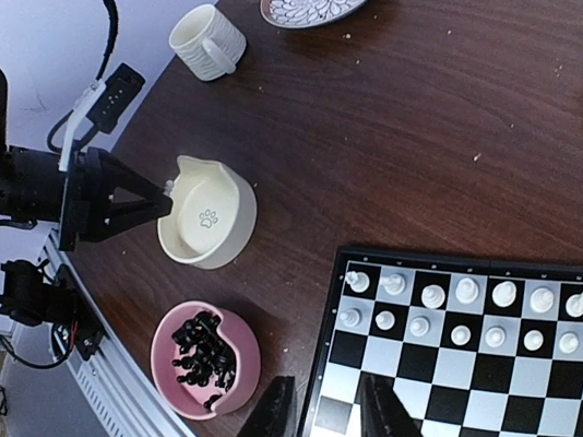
> Is the black chessmen at (209, 356) still farther away than 430 millimeters along the line the tool tip is pointing? (Y/N)
N
> What's the left-right separation from the fingertips to the white chessmen at (433, 294) in millimetres? Roughly is fine.
90 millimeters to the right
> Is the black chessmen at (209, 356) on the gripper's right or left side?
Left
> how far in front of the tool tip is the white chessmen at (433, 294), along the approach
(in millimetres) Roughly is fine.
171 millimeters
